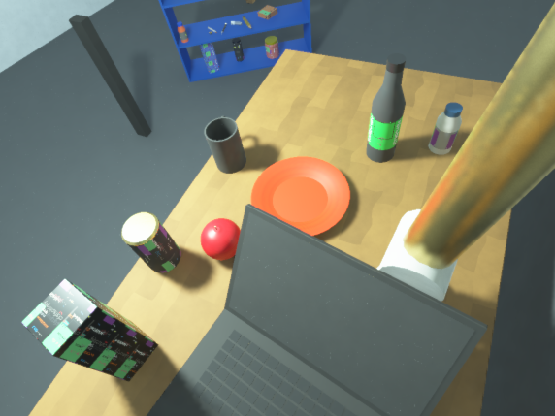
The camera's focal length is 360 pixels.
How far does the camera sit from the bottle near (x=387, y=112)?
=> 66.5 centimeters.
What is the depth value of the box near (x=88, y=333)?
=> 45.8 centimeters.
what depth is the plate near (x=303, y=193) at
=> 75.3 centimeters.
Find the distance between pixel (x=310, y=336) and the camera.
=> 54.1 centimeters.
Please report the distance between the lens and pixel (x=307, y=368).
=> 56.0 centimeters.
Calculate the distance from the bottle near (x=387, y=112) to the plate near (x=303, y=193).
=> 22.5 centimeters.
